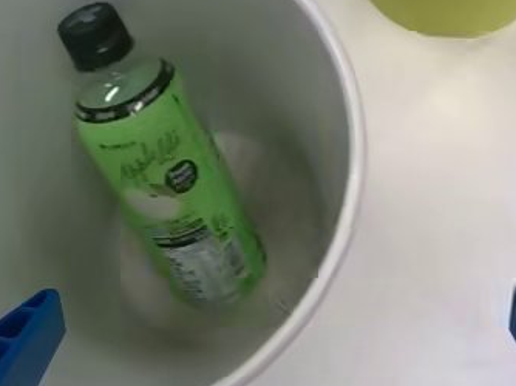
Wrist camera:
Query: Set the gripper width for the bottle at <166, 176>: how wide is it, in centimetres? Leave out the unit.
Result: 5.8
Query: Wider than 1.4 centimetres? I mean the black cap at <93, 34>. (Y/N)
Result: Y
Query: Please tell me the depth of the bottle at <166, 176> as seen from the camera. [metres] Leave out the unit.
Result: 0.317
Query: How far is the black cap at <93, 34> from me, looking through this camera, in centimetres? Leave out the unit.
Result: 28.9
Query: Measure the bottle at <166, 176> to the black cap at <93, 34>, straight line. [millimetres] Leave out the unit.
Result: 81
